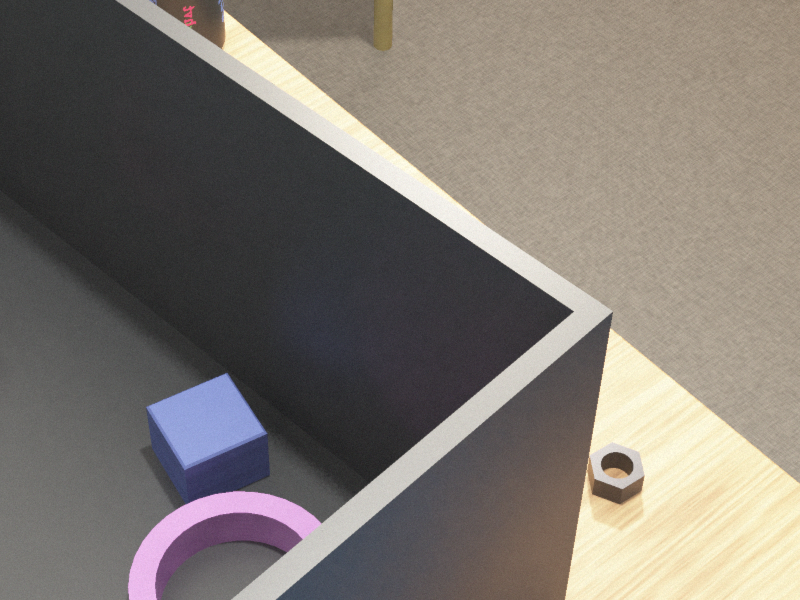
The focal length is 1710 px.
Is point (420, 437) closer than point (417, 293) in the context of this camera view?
No

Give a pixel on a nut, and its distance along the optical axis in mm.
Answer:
(618, 461), 876 mm

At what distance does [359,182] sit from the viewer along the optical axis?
2.350ft

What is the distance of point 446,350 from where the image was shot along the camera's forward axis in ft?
2.432

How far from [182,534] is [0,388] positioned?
152 mm

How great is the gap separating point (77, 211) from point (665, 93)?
169.1 cm

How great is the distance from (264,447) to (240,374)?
0.224 ft

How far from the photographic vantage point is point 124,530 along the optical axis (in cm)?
84.6

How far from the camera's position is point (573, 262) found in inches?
89.82

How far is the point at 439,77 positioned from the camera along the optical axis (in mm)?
2528

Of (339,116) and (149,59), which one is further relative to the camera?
(339,116)

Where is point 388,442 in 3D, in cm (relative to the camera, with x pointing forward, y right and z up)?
(82.8, -0.6, -6.9)

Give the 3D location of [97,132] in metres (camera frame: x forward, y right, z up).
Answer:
(0.868, -0.154, 0.085)

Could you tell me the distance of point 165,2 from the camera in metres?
1.030

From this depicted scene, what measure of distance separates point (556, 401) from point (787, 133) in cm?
188.3

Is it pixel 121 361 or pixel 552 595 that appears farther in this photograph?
pixel 121 361

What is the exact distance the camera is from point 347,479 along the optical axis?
869 mm

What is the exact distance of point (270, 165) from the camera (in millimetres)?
762
